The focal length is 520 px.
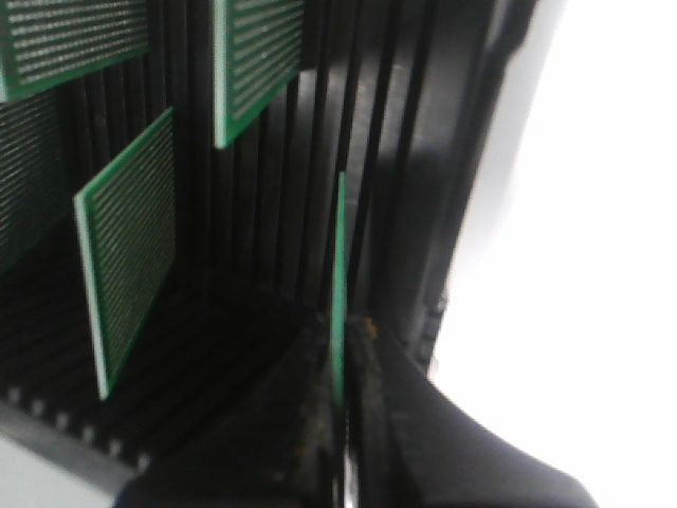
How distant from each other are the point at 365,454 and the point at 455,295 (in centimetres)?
10.8

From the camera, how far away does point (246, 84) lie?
99 millimetres

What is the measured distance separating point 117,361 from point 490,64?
5.12 inches

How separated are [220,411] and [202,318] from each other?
4.9 centimetres

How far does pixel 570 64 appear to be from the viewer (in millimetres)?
152

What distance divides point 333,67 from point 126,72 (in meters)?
0.077

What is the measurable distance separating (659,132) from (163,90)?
15.3 centimetres

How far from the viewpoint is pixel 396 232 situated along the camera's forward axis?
16.1 centimetres

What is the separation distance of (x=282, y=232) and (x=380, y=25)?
0.245 ft

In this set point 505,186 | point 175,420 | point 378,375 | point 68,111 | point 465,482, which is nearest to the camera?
point 465,482

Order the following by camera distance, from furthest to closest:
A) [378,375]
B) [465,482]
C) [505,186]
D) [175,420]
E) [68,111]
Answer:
[68,111] → [505,186] → [175,420] → [378,375] → [465,482]

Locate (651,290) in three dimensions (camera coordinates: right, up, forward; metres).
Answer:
(0.095, -0.018, 0.160)

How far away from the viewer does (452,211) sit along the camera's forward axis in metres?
0.157

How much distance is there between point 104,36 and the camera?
0.471 feet

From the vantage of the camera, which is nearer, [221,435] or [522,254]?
[221,435]

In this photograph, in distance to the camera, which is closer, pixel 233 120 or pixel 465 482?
pixel 465 482

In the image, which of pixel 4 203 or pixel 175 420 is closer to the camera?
pixel 175 420

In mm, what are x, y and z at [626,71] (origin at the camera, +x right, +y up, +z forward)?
(81, 45, 147)

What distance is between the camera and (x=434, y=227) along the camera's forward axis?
0.510 ft

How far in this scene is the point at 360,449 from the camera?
0.089 meters

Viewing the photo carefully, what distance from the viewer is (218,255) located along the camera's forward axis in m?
0.193

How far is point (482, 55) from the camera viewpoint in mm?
132

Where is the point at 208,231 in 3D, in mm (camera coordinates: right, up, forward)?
(-48, 0, 190)
